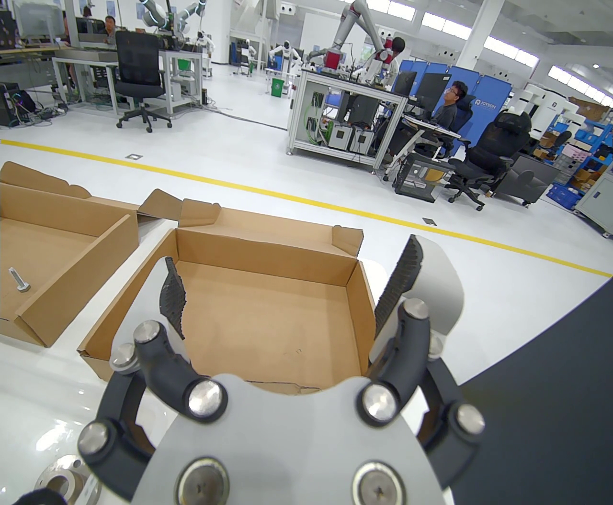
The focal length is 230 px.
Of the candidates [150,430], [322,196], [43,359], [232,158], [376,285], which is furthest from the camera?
[232,158]

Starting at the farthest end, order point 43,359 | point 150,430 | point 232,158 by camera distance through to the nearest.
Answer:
point 232,158, point 43,359, point 150,430

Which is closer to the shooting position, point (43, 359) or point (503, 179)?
point (43, 359)

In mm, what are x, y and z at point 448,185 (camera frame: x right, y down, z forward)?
(2061, -785, 2893)

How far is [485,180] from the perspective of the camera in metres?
2.983

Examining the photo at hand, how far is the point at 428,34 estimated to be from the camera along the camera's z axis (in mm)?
5192

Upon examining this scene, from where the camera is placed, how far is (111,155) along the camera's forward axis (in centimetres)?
211.7

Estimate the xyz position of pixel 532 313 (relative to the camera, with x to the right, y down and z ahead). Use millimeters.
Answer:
(1812, 512, 1557)

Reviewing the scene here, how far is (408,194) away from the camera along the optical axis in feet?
8.470

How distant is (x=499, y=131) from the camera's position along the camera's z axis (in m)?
2.856

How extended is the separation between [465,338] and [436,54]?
7.260 metres

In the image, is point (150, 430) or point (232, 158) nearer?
point (150, 430)

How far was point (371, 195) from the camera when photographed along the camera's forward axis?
2.386 m

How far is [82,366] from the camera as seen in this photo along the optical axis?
0.851ft

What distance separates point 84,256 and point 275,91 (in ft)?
21.281

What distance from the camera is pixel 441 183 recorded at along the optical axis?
2781mm

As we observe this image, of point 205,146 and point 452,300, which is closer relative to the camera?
point 452,300

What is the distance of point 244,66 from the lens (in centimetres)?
622.6

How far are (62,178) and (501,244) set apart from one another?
405.0 cm

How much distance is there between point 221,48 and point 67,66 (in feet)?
14.055

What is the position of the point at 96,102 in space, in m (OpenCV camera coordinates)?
(-2.850, -2.094, 3.193)

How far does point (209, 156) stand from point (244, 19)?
6.043m

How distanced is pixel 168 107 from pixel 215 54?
15.184ft
